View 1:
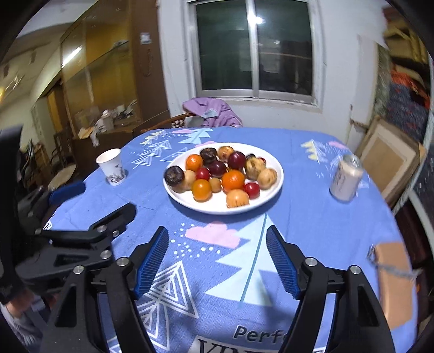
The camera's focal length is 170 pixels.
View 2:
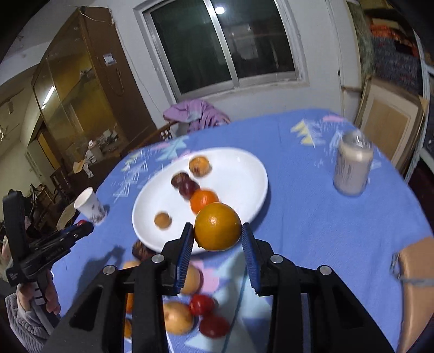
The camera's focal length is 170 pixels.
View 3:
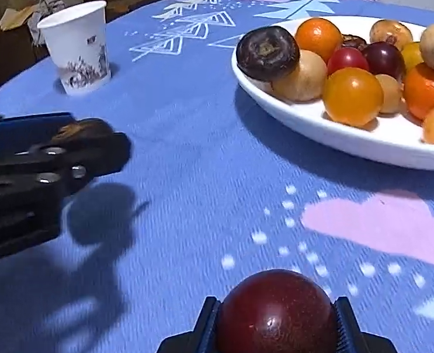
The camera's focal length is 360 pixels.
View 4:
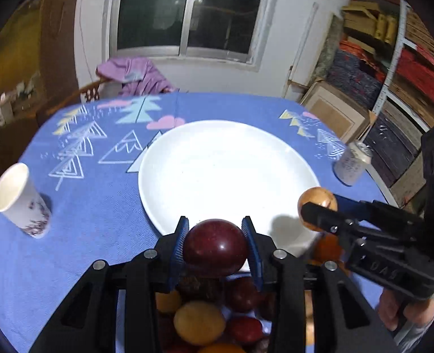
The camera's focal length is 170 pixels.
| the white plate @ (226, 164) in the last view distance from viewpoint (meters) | 0.275 |
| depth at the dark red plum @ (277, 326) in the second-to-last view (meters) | 0.095 |
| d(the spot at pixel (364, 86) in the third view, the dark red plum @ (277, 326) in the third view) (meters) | 0.161 |
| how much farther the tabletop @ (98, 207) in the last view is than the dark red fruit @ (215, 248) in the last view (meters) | 0.104 |
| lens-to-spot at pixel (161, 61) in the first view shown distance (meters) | 1.122 |
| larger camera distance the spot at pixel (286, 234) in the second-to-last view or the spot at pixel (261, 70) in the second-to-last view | spot at pixel (261, 70) in the second-to-last view |
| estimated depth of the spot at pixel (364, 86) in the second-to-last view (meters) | 0.200 |
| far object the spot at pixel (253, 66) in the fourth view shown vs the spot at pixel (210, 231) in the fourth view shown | spot at pixel (253, 66) in the fourth view shown |
